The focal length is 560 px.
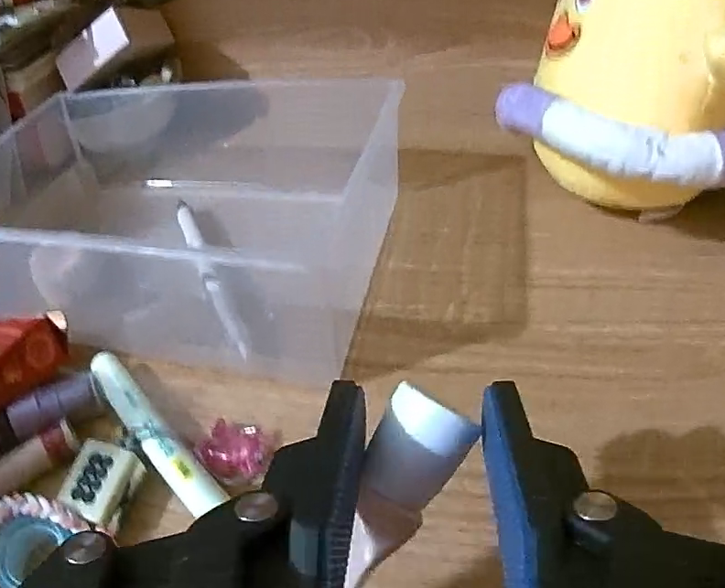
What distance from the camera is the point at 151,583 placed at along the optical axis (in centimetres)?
6.7

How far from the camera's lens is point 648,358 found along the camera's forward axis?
231 millimetres

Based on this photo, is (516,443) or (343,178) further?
(343,178)

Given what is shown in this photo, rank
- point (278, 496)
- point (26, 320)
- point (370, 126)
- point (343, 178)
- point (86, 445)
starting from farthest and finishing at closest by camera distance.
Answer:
1. point (343, 178)
2. point (370, 126)
3. point (26, 320)
4. point (86, 445)
5. point (278, 496)

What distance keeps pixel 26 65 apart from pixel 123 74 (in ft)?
0.273

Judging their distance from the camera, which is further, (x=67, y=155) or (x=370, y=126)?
(x=67, y=155)

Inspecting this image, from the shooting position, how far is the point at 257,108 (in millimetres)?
327

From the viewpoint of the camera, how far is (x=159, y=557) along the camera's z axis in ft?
0.235

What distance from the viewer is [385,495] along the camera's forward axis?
11.4cm

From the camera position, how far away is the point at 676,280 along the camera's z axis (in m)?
0.265

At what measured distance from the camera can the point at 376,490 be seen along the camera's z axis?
114 millimetres

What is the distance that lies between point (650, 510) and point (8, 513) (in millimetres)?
243

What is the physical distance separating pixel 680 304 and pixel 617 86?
0.374 feet

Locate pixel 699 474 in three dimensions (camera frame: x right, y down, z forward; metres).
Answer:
(0.129, 0.073, 0.184)

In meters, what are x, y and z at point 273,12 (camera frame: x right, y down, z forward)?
(-0.074, -0.218, 0.399)

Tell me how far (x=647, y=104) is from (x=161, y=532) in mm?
280

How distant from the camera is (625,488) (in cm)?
18.7

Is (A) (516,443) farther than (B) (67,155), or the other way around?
(B) (67,155)

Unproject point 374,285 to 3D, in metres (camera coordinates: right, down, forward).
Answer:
(0.006, -0.004, 0.289)

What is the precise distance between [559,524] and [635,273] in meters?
0.235

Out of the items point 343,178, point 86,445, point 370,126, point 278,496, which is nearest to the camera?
point 278,496

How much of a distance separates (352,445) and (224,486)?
132mm

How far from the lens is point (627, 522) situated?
0.224 ft
